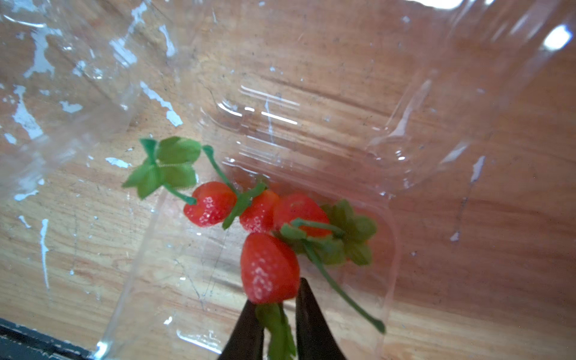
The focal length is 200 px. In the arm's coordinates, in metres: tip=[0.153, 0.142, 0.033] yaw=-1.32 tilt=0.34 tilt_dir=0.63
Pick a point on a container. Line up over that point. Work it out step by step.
Container: pixel (268, 118)
Going straight down, the gripper lands at: (284, 291)
Gap right in the image ~ -0.011 m
Gap up in the image ~ 0.076 m
Image right, in the arm's axes = (cos(yaw), sin(yaw)) = (cos(-1.32), sin(-1.32)) = (0.248, -0.969)
Image up, in the arm's axes = (-sin(yaw), cos(yaw)) = (0.969, 0.248)
Move = gap right * image right + gap up * image up = -0.011 * (0.248, -0.969) + 0.076 * (0.969, 0.248) = (0.071, 0.030) m
New position = tip + move = (0.153, 0.142) + (0.071, 0.030) = (0.224, 0.172) m
Distance to move = sqrt(0.071**2 + 0.030**2) = 0.077 m
Already lined up (within 0.02 m)? 0.077 >= 0.02, so no
